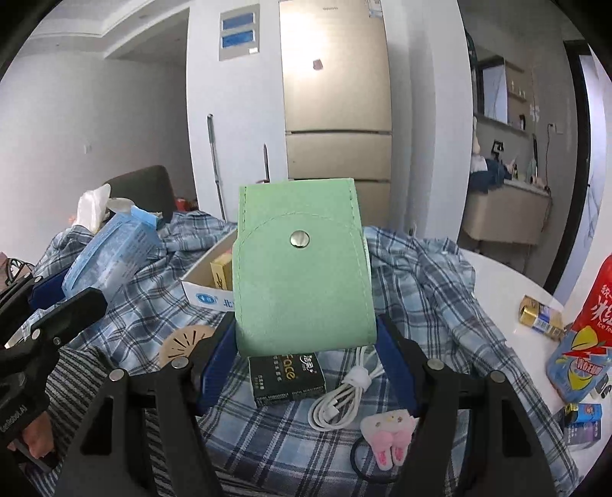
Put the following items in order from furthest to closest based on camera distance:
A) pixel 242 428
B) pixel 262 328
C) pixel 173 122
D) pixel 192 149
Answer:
pixel 173 122
pixel 192 149
pixel 242 428
pixel 262 328

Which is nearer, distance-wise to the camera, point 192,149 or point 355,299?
point 355,299

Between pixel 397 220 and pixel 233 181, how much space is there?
4.277 feet

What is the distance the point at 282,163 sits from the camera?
1.60 m

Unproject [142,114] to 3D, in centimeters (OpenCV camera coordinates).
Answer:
(-207.9, -181.0, 205.3)

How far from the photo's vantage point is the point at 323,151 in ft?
3.49

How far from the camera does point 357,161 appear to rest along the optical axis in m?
1.06

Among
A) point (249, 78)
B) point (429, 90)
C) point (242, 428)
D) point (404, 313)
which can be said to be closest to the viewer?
point (242, 428)

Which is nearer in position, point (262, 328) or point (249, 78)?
point (262, 328)

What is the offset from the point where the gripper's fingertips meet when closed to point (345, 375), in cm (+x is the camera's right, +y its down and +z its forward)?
(3.6, 7.3, 6.3)

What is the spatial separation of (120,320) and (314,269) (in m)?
0.32

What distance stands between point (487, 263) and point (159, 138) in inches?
138.34

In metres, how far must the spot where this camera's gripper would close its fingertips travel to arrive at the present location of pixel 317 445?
0.12

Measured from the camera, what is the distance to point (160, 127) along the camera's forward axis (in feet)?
7.90

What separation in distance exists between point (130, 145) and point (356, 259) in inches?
123.55

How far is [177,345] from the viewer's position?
0.637ft

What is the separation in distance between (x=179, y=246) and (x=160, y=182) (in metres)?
0.68

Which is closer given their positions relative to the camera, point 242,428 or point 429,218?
point 242,428

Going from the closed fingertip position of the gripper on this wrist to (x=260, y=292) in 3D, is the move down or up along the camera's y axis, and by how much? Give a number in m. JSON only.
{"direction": "up", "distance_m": 0.019}

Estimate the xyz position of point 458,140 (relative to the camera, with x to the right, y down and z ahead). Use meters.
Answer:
(0.824, -0.620, 0.955)

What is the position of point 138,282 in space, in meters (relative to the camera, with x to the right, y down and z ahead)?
(-0.293, 0.048, 0.335)

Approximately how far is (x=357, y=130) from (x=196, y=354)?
114.2 centimetres

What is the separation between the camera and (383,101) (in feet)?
2.92

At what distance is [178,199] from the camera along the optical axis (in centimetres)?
296.4

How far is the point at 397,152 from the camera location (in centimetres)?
145.0

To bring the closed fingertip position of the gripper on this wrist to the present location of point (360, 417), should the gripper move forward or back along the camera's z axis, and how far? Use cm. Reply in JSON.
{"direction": "forward", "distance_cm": 3.4}

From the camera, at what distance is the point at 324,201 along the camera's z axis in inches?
5.06
